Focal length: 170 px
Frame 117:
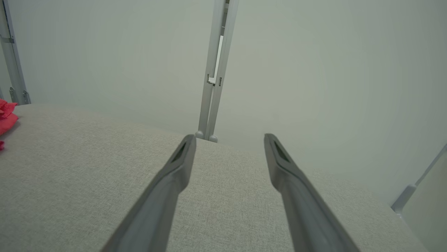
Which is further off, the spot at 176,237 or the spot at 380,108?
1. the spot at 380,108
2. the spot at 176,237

1

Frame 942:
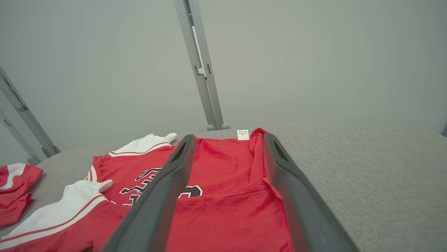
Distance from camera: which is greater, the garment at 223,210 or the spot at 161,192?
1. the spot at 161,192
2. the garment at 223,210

2

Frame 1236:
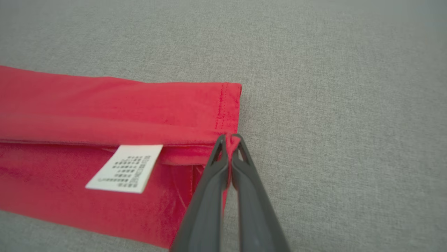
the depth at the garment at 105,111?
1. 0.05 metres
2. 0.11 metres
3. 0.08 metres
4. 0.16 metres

4

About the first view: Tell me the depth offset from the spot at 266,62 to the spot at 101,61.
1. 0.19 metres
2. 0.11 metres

2

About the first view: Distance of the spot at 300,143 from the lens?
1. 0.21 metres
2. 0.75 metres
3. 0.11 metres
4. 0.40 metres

2

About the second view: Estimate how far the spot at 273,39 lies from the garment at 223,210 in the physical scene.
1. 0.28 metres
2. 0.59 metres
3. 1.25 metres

2

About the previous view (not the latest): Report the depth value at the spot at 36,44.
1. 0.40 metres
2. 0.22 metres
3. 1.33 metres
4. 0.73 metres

4

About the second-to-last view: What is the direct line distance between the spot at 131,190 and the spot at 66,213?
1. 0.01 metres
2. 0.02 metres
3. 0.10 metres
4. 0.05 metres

3

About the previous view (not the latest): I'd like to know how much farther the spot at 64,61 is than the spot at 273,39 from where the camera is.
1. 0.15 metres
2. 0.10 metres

1

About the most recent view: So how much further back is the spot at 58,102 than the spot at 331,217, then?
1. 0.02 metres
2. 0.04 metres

2

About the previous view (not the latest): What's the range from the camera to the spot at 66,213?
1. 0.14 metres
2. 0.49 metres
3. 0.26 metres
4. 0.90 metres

3

